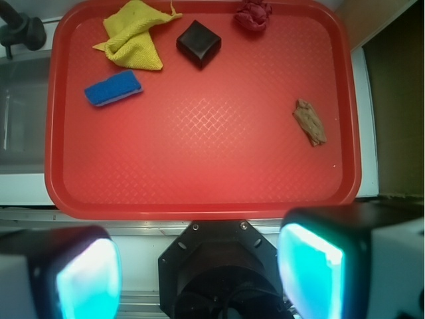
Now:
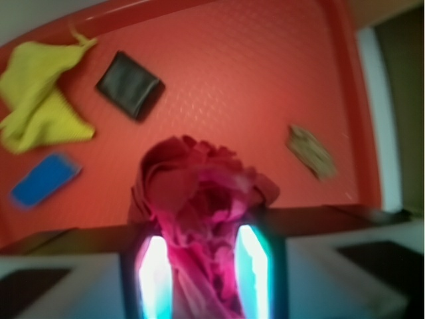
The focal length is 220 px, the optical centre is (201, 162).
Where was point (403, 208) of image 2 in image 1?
[380, 192]
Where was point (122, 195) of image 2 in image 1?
[166, 116]
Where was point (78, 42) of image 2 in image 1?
[170, 12]
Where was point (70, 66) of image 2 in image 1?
[163, 21]
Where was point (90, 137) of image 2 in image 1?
[159, 68]
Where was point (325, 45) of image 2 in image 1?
[329, 57]
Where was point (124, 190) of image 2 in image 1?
[169, 113]
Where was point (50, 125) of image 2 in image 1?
[138, 50]
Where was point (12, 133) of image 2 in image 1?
[112, 44]
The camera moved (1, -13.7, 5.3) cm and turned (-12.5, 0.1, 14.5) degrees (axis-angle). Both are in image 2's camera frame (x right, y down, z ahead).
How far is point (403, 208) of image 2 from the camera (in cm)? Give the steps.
Same point in image 1: (380, 192)
Lens distortion: too large to triangulate
Depth by eye ~ 23.1 cm
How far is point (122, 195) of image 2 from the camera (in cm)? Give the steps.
Same point in image 1: (166, 116)
Lens distortion: small
With the camera's turn undone = (166, 116) rotated by (12.5, -0.1, -14.5) degrees = (146, 75)
Parallax in y = 75 - 195 = -120 px
Pixels from centre = 75 - 162 = -87 px
Depth = (focal length * move down - pixels from centre * move ahead) / parallax = (220 * (-13.7) - (-87) * 5.3) / (-120) = (-3014 - (-461.1)) / (-120) = -2552.9 / (-120) = 21.3 cm
